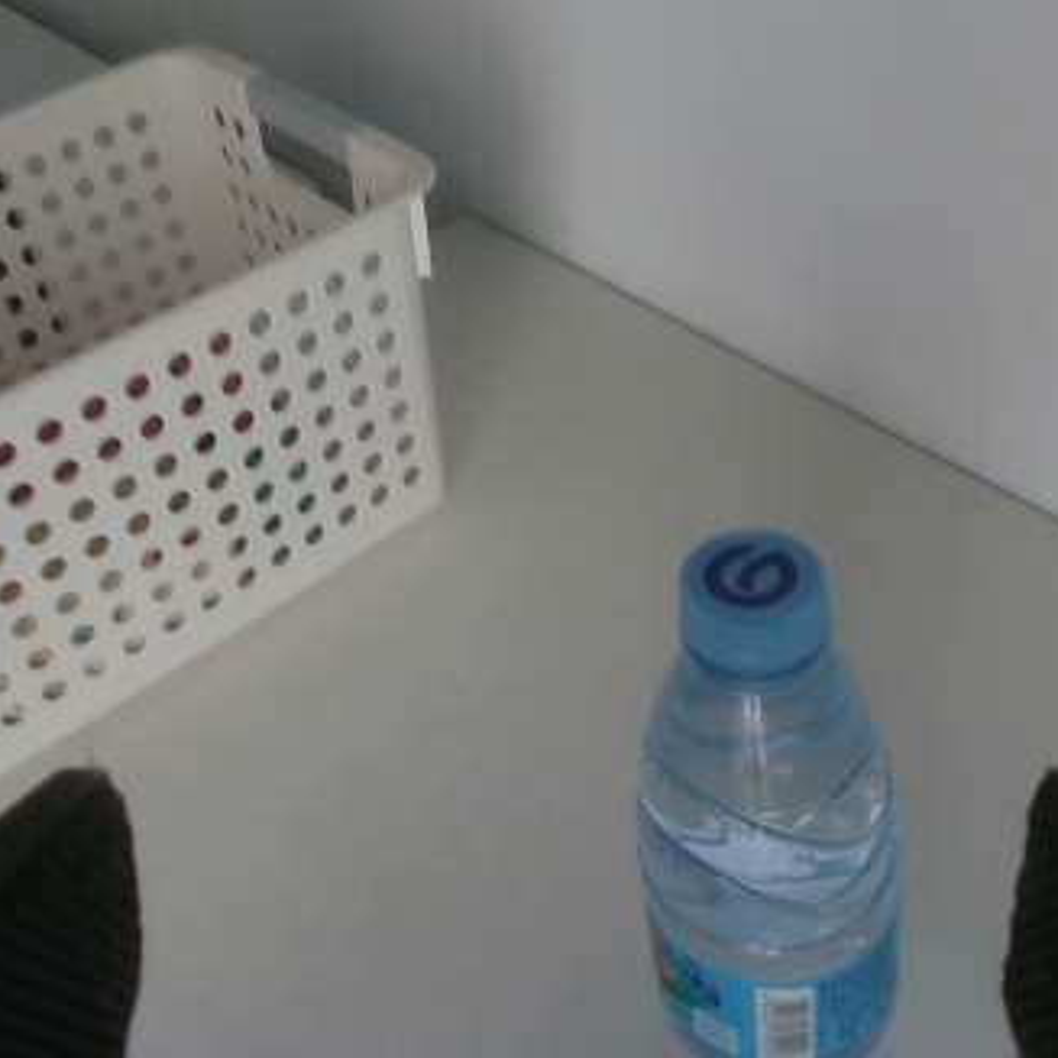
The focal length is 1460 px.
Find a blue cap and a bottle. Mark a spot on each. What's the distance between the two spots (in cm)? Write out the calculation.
Blue cap: at (755, 593), depth ≈ 30.4 cm
Bottle: at (771, 836), depth ≈ 32.7 cm
Gap in the image plane ≈ 5.6 cm
Depth gap = 32.7 - 30.4 = 2.3 cm
Straight-line distance = √(gap in the image plane² + depth gap²) = √(5.6² + 2.3²) = 6.1 cm
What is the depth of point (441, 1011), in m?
0.414
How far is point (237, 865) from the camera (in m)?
0.464
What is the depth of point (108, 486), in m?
0.469
